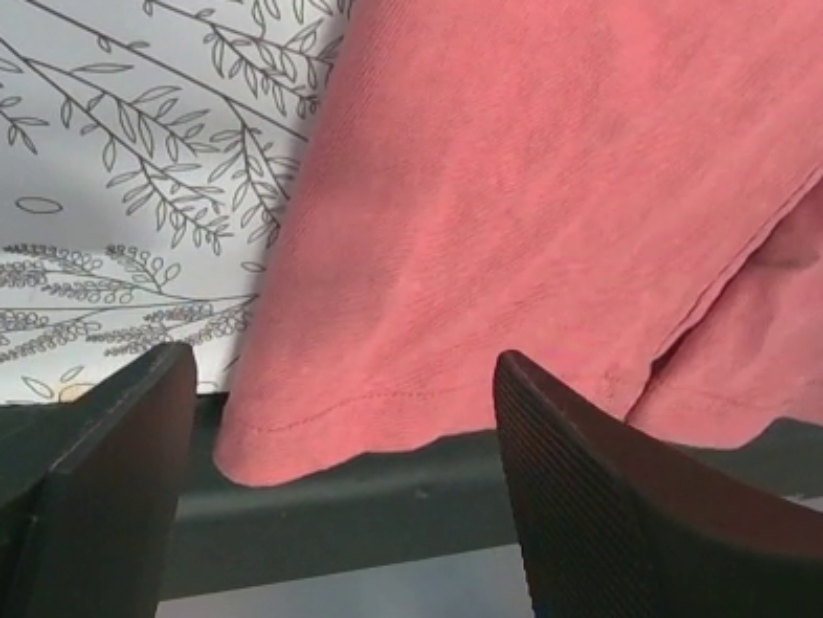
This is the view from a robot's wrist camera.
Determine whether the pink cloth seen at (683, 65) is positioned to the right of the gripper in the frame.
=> yes
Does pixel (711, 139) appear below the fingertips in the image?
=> no
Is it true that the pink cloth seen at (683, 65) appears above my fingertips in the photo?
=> yes
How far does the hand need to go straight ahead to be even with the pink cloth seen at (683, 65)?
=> 5.8cm
